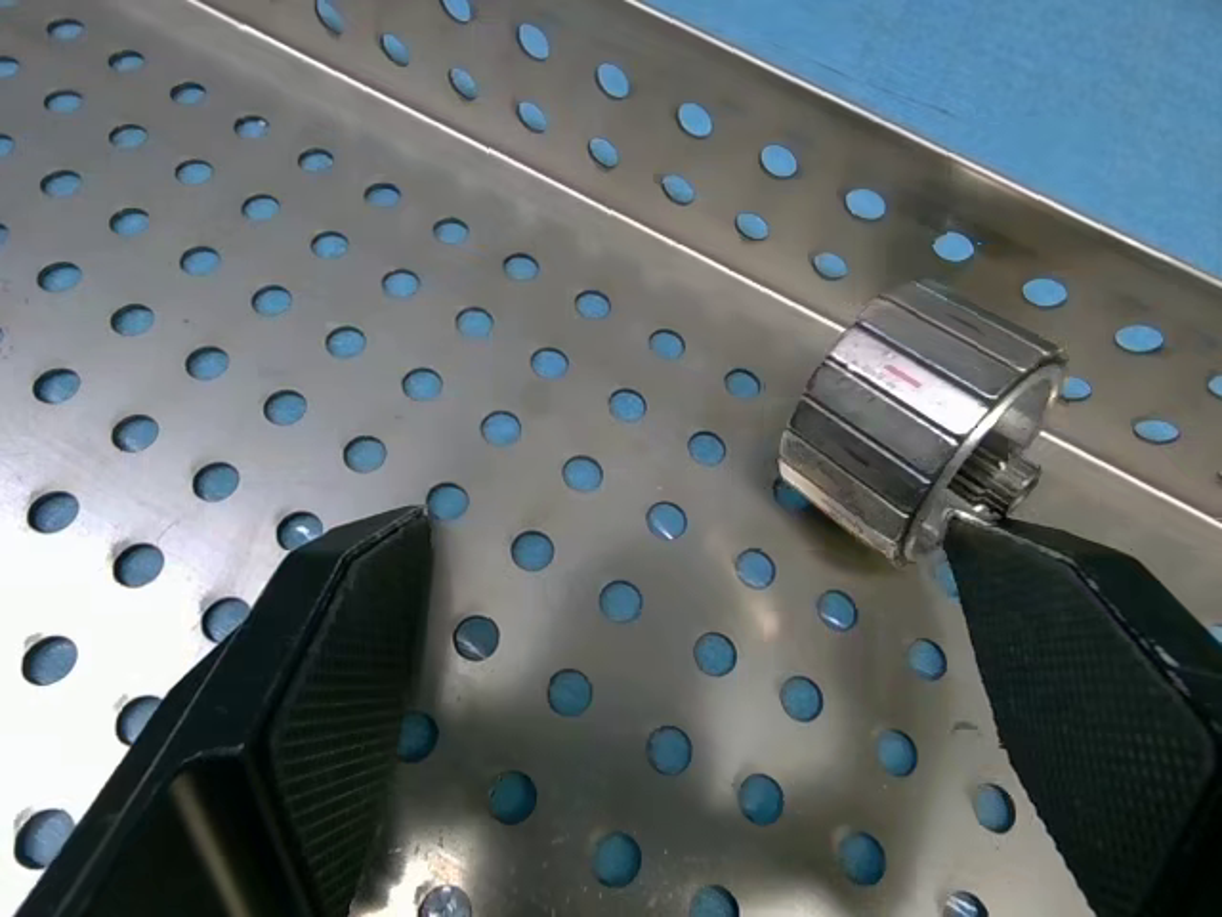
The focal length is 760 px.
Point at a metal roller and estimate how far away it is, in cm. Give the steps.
Location: (921, 423)
Endpoints: (865, 543), (984, 309)
Apparent span = √((984 − 865)² + (543 − 309)²) = 263 px
Real span ≈ 3.4 cm
Depth = focal length × real span ÷ apparent span = 760 × 3.4 ÷ 263 = 9.8 cm
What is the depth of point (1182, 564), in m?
0.115
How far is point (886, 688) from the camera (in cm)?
10.1
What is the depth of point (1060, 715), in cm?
7.4
